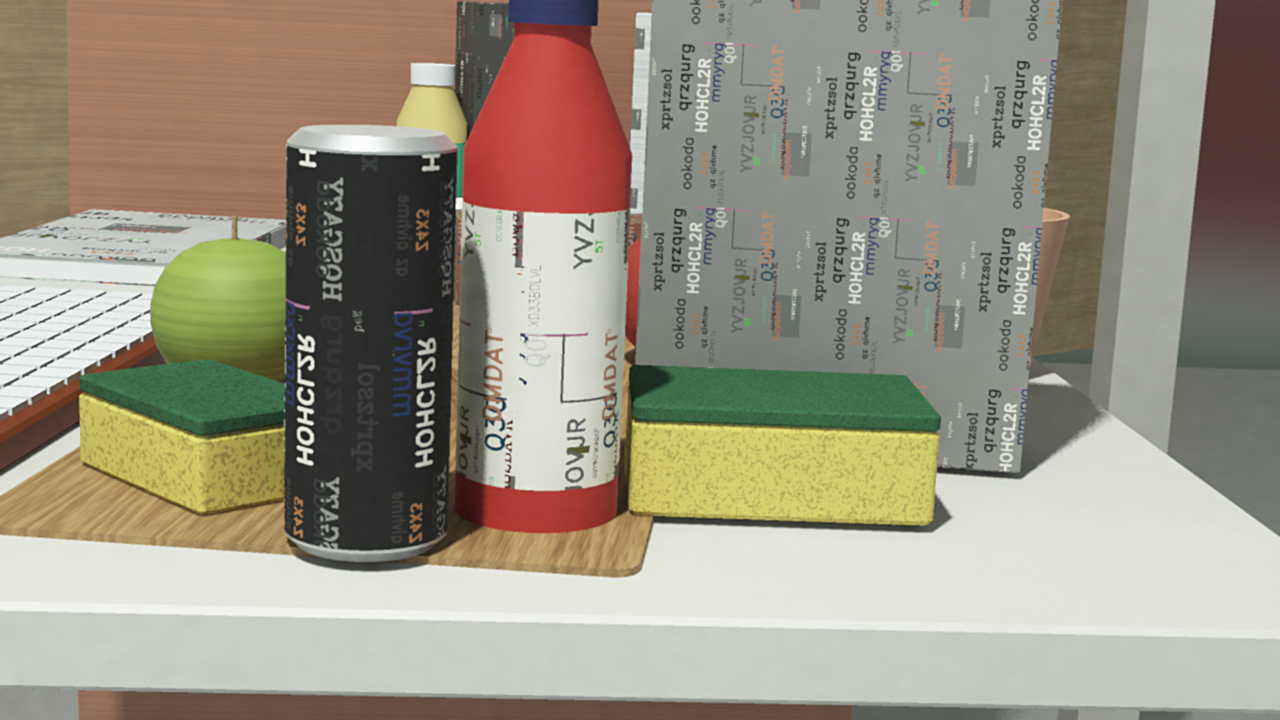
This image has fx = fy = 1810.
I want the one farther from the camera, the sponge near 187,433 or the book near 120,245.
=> the book
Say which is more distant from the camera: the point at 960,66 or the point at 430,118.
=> the point at 430,118
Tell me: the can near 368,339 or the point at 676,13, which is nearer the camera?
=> the can near 368,339
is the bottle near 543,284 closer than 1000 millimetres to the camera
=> yes
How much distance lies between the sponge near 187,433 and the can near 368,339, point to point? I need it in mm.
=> 97 millimetres
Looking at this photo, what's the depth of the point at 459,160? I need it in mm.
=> 1234 millimetres
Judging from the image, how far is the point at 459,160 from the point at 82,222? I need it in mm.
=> 255 millimetres
